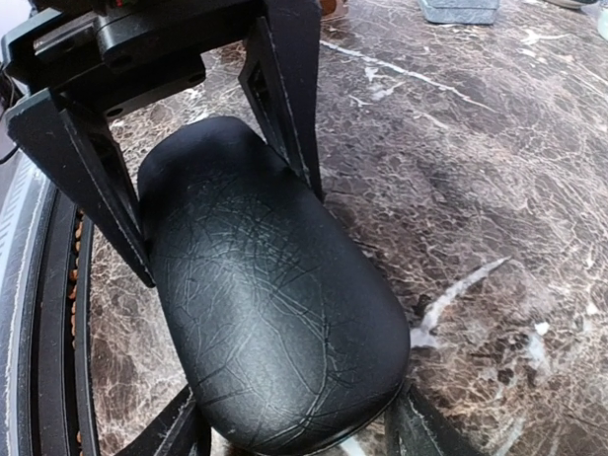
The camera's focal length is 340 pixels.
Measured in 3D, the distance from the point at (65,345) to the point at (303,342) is 13.7 cm.
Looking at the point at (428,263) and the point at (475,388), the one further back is the point at (428,263).
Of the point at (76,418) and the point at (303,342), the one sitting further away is the point at (76,418).
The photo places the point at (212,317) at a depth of 8.2 cm.
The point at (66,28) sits 7.5 cm from the camera.
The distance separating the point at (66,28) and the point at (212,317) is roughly 10.0 cm.
